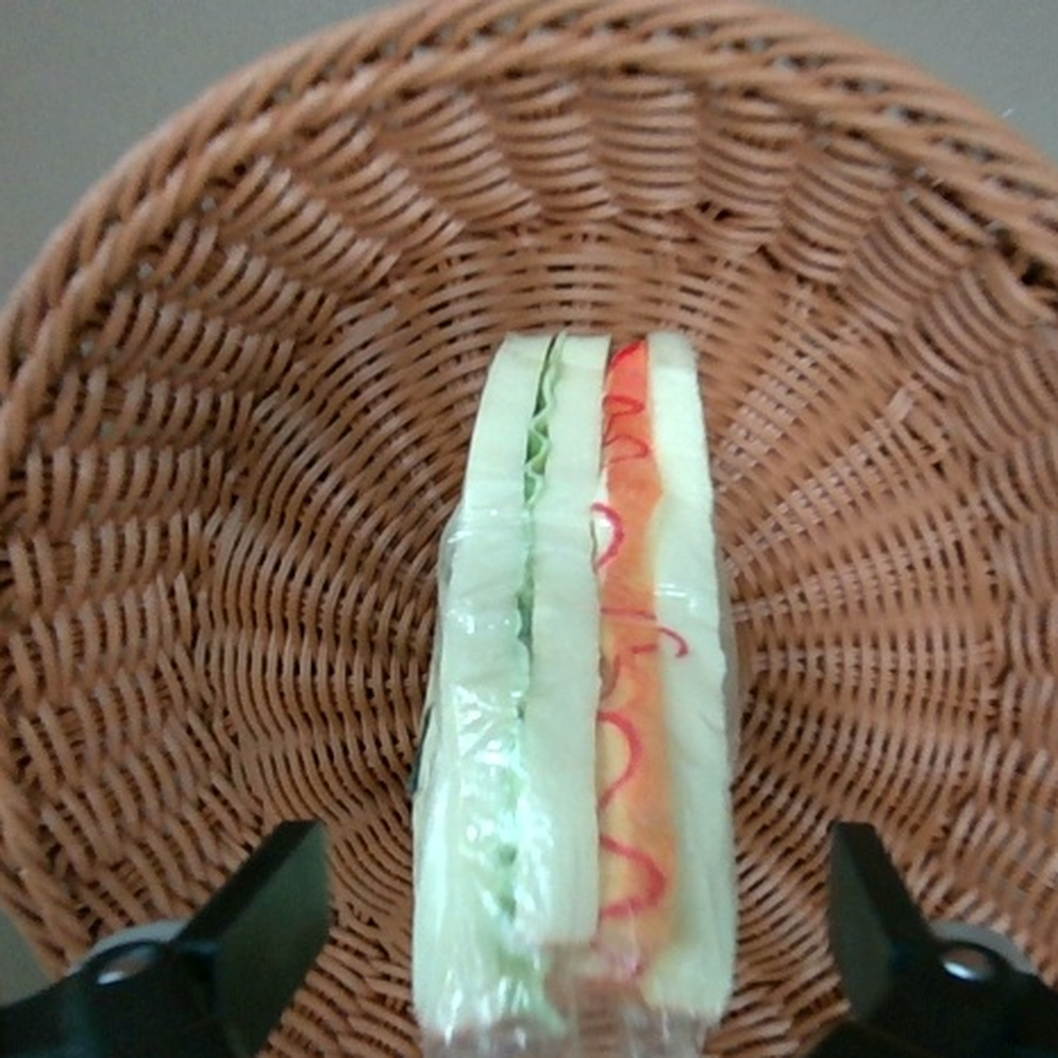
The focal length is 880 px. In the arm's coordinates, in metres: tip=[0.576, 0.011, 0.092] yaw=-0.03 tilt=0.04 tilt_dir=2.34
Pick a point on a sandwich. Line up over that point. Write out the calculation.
Sandwich: at (577, 725)
Spot straight below the gripper: (585, 838)
Offset right in the picture ≈ 0.001 m
Offset up in the picture ≈ 0.027 m
Picture right, in the arm's axes = (cos(yaw), sin(yaw)) = (cos(-0.03), sin(-0.03)) = (1.000, -0.030)
Picture up, in the arm's axes = (-sin(yaw), cos(yaw)) = (0.030, 1.000)
Move = offset right × picture right + offset up × picture up = 0.001 × (1.000, -0.030) + 0.027 × (0.030, 1.000) = (0.002, 0.027) m
New position = tip + move = (0.576, 0.011) + (0.002, 0.027) = (0.578, 0.038) m
Distance to move = √(0.002² + 0.027²) = 0.027 m
Lined up before the move (within 0.02 m)? 0.027 ≥ 0.02, so no
